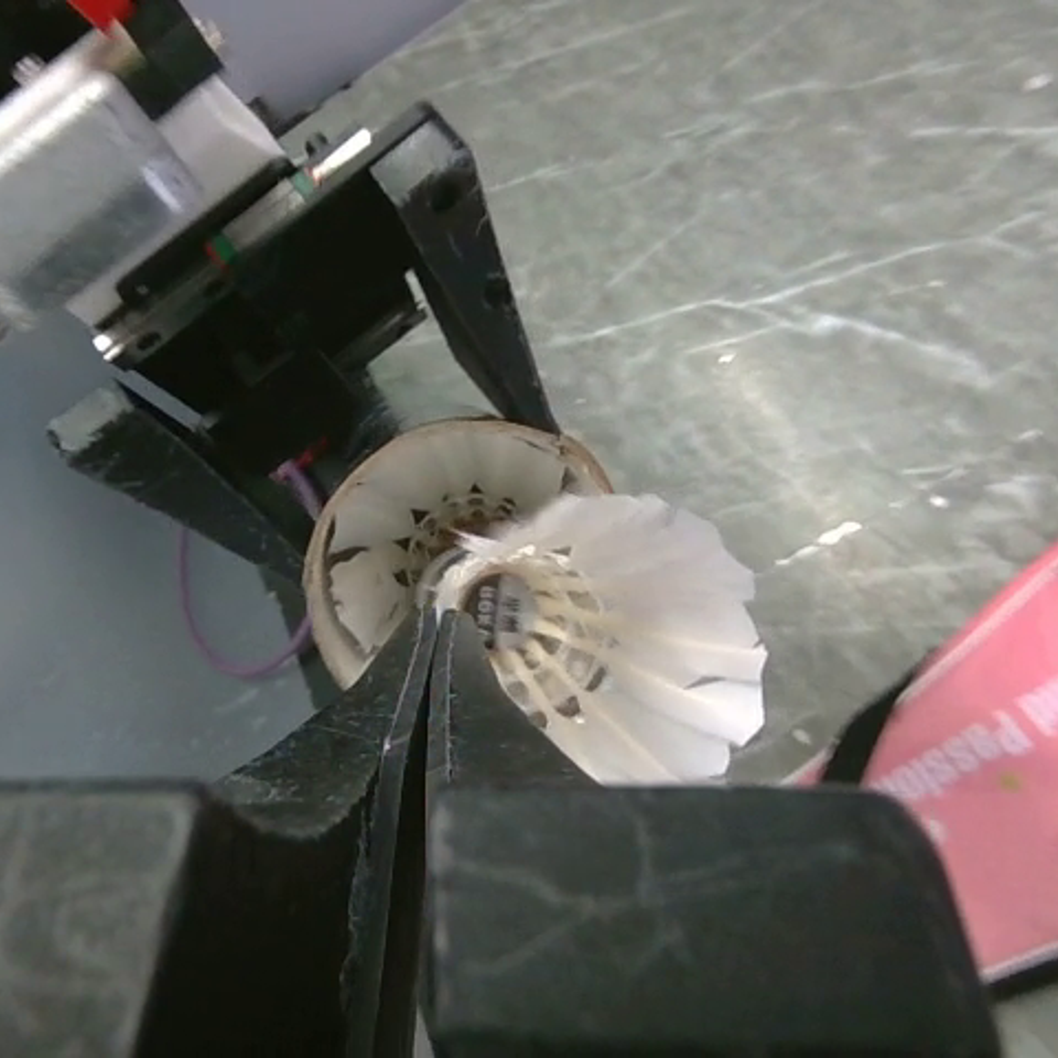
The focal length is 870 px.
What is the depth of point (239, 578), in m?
0.601
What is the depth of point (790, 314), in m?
0.511
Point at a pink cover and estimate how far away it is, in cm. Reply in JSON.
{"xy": [1019, 748], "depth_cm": 37.8}
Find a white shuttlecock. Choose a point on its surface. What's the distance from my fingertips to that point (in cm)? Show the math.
Where the fingertips would meet: pixel (440, 632), depth: about 14.9 cm
White shuttlecock: pixel (450, 479), depth: about 19.0 cm
Ahead = object depth - fingertip depth = 19.0 - 14.9 = 4.1 cm
Right of the fingertips: about 0.1 cm
Down from the fingertips: about -2.8 cm
Straight-line distance = sqrt(ahead^2 + right^2 + down^2) = sqrt(4.1^2 + 0.1^2 + (-2.8)^2) = 5.0 cm
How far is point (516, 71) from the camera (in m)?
0.640
